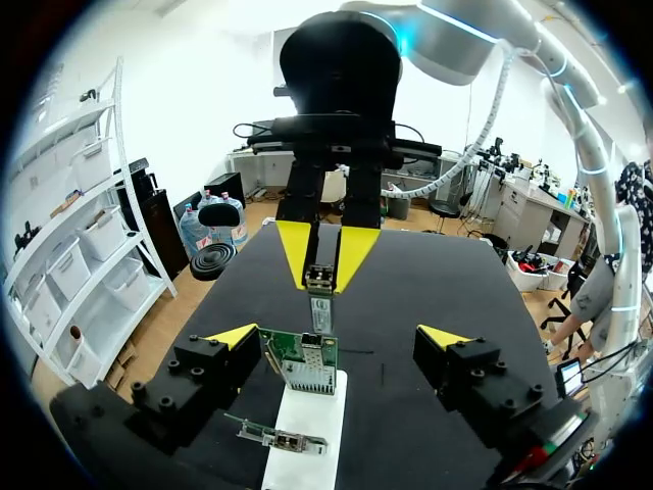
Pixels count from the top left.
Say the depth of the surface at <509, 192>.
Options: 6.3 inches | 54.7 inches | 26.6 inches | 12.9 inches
54.7 inches
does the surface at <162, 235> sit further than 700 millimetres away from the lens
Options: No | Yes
Yes
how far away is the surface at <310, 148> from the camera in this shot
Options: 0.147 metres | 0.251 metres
0.147 metres
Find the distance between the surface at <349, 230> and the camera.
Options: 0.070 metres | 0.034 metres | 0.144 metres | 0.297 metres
0.144 metres
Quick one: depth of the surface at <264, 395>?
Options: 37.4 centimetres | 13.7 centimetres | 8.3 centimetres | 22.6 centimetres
22.6 centimetres
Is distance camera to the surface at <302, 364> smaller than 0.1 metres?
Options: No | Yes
No
